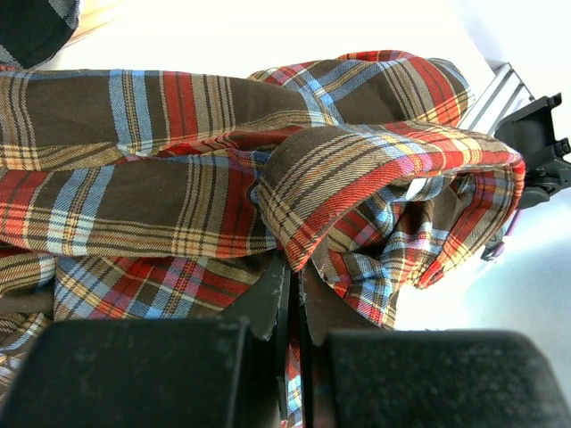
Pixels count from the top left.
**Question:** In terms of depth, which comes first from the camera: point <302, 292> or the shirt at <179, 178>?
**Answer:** Pretty sure it's point <302, 292>.

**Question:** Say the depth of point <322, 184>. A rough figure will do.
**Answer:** Approximately 13 cm.

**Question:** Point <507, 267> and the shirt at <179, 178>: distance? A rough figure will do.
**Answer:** Around 45 cm.

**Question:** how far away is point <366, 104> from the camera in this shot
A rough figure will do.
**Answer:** Point <366, 104> sits about 25 cm away.

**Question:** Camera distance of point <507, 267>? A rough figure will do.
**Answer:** 46 cm from the camera.

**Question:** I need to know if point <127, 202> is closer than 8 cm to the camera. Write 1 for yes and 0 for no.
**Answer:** 0

